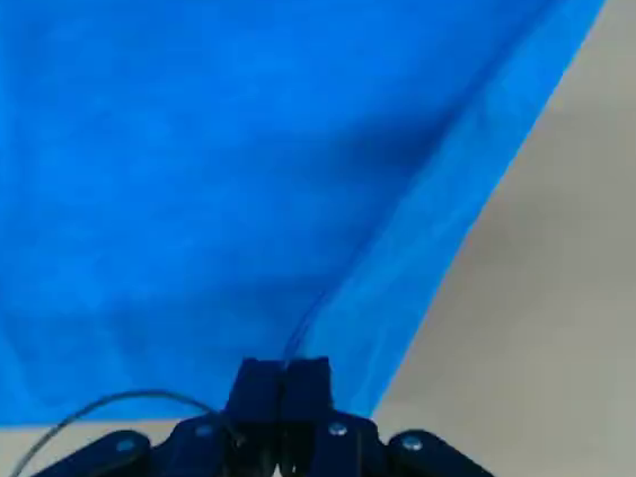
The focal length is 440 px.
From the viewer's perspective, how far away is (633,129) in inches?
9.21

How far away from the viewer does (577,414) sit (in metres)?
0.307

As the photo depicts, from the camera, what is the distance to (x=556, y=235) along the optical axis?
258 mm

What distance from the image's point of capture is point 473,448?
1.062 ft

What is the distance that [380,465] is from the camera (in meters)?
0.098

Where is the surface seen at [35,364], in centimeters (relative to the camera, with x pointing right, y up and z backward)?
(-20.5, -9.2, -31.0)

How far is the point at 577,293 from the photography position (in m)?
0.272

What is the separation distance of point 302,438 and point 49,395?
0.972 ft

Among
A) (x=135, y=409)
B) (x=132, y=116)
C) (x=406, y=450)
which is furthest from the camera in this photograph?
(x=135, y=409)

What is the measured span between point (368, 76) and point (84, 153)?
6.62 inches

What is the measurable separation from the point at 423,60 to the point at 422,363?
0.192 meters

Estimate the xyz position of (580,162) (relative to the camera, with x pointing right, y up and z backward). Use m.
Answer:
(0.145, 0.042, -0.242)

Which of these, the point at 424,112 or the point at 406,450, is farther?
the point at 424,112

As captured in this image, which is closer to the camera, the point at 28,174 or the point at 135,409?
the point at 28,174

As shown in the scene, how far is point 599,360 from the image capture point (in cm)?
28.9

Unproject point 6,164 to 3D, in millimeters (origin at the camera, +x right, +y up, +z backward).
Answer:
(-185, 44, -256)

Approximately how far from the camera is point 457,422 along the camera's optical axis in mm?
315

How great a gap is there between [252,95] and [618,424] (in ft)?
1.096

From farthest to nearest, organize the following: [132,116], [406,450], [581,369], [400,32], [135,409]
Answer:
[135,409]
[581,369]
[132,116]
[400,32]
[406,450]

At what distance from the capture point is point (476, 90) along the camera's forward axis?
22.9 cm

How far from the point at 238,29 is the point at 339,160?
8.6 centimetres

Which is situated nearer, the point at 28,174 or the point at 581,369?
the point at 28,174

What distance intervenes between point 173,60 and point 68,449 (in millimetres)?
312
